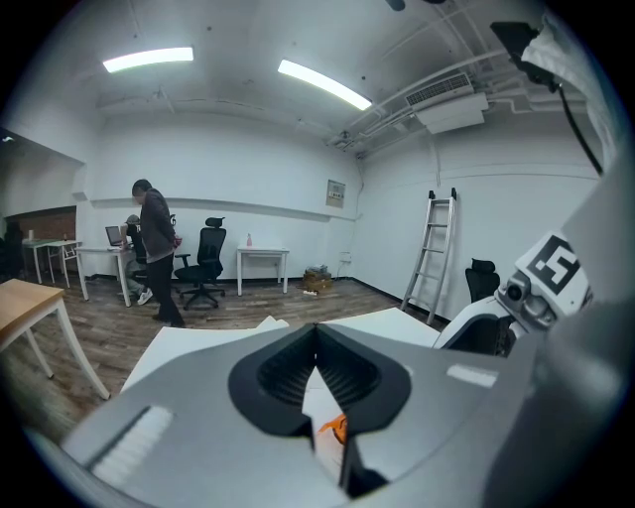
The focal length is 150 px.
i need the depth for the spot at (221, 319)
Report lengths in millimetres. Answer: 1380 millimetres
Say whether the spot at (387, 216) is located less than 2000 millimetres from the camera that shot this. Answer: no
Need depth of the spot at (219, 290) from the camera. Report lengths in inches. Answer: 73.5 inches
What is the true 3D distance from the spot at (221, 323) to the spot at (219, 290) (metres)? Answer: 0.688 metres
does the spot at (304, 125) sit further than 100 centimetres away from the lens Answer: yes
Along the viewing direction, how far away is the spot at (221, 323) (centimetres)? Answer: 132.1 centimetres
